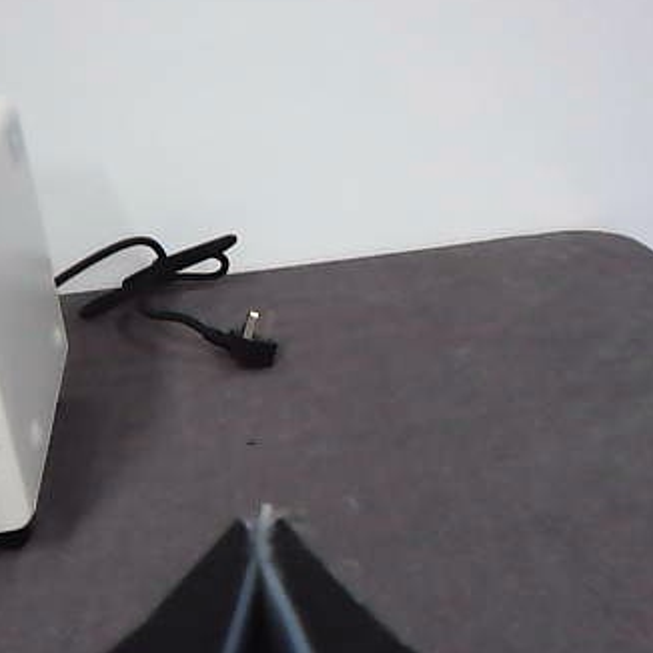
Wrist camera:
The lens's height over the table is 30.8 cm.
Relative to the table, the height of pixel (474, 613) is 0.0 cm.
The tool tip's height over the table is 22.2 cm.
